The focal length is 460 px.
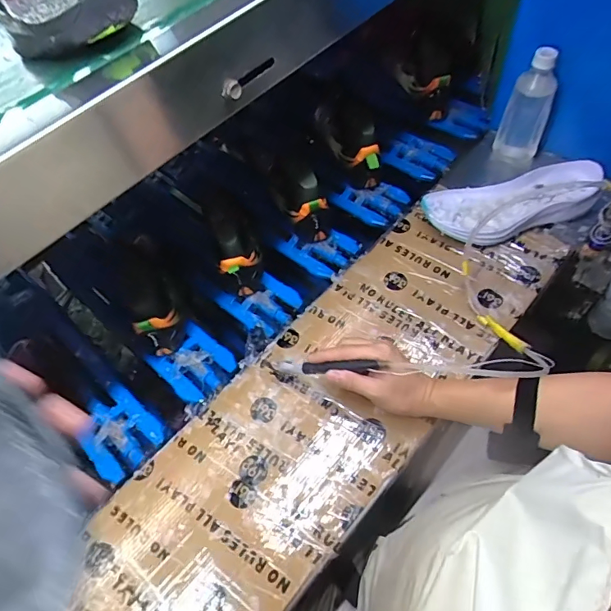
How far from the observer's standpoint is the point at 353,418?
23.12 inches

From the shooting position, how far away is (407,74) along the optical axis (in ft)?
3.229

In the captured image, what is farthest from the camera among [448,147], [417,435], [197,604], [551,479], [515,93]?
[448,147]

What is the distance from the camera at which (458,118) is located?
95.6 cm

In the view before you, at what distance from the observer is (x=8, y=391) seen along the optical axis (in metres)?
0.241

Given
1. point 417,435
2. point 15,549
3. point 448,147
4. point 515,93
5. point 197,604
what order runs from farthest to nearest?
point 448,147, point 515,93, point 417,435, point 197,604, point 15,549

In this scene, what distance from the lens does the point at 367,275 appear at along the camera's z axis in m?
0.702

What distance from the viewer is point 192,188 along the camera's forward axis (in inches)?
31.52

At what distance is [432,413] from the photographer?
0.542 m

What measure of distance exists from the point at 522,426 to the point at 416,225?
0.363 metres

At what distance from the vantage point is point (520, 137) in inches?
31.46

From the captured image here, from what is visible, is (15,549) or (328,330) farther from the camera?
(328,330)

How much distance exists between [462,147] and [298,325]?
1.683 ft

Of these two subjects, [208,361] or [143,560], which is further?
[208,361]

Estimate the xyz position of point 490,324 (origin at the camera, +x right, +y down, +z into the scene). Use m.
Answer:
(0.254, 0.026, 0.638)

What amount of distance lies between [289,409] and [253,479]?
95 millimetres

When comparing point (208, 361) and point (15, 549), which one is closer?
point (15, 549)

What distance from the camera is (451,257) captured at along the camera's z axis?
714 millimetres

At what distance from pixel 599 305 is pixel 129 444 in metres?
0.757

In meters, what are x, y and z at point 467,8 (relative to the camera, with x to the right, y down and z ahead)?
(0.262, -0.482, 0.753)

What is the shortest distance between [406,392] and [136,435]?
377 millimetres

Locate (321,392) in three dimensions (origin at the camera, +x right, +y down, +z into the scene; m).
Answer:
(0.021, 0.114, 0.608)

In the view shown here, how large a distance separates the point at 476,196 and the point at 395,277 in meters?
0.198
